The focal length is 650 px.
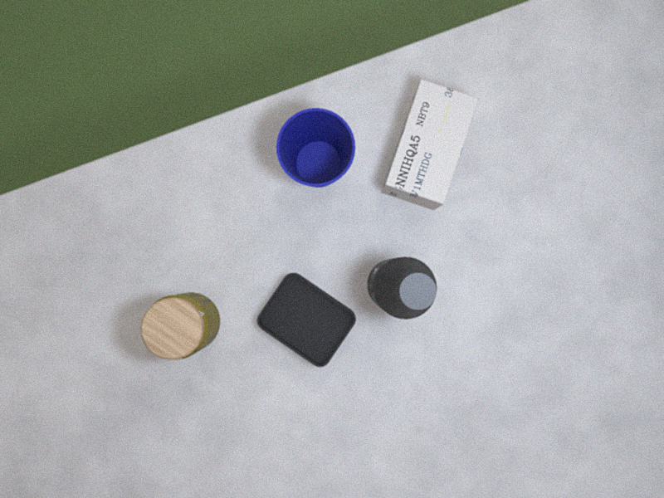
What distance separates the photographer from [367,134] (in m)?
0.768

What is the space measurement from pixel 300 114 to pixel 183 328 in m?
0.247

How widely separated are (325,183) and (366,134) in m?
0.134

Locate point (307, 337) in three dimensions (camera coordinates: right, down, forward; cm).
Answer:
(-2.8, 10.3, 75.8)

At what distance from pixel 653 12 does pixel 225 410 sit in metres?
0.686

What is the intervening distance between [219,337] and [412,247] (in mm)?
249

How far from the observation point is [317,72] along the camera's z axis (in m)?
1.407

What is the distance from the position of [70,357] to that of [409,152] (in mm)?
454

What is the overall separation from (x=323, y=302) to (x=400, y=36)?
2.777 ft

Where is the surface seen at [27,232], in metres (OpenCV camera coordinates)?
(-0.357, -0.019, 0.766)

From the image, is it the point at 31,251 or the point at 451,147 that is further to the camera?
the point at 31,251

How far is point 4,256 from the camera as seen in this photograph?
766mm

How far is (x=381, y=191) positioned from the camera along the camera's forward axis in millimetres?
754

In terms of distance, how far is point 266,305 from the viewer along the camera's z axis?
2.441ft

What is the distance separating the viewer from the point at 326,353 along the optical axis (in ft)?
2.486

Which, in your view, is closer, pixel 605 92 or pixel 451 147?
pixel 451 147

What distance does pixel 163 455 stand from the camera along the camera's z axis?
758mm

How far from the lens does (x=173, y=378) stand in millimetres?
761

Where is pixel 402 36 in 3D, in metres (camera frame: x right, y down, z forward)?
(0.153, -0.459, 1.409)

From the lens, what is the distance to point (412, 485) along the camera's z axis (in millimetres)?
756
